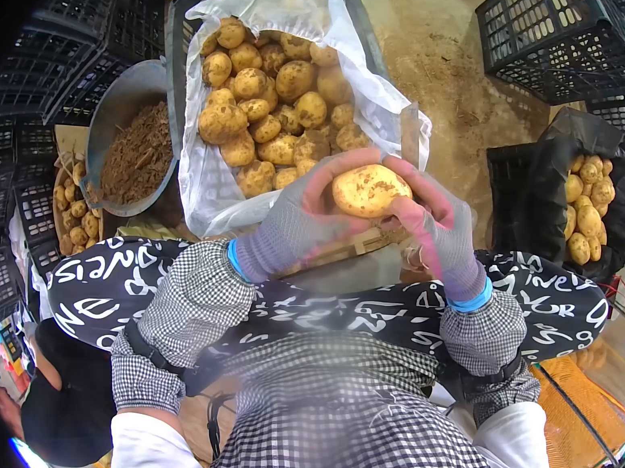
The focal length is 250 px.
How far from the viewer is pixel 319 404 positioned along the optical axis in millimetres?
211

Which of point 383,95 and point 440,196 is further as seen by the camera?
point 383,95

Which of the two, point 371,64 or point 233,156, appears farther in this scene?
point 233,156

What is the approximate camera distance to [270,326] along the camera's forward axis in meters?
0.325

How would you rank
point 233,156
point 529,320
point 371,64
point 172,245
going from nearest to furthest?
point 529,320 → point 371,64 → point 172,245 → point 233,156

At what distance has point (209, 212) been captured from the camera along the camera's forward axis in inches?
14.32

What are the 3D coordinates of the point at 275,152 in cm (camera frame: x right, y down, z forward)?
(-8.4, -18.0, 52.5)

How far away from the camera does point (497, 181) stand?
55.4 cm

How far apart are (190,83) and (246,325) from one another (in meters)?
0.410

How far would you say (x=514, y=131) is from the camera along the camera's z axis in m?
0.555

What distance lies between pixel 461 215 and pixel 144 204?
0.628m

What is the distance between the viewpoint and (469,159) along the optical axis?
1.884 ft

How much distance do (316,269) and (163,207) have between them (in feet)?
1.786

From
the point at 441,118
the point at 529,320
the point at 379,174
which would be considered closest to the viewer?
the point at 379,174

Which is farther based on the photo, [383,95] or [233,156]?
[233,156]

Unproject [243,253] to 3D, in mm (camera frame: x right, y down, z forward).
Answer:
(-66, 18, 230)

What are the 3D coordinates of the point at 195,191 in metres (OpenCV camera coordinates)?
(-0.185, -0.067, 0.358)

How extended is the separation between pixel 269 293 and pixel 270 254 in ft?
0.533

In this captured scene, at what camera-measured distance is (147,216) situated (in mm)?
603

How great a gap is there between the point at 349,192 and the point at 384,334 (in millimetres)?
220

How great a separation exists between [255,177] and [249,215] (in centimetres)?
21.0

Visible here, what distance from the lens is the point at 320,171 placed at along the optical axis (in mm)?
216

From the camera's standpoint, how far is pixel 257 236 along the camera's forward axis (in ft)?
0.762
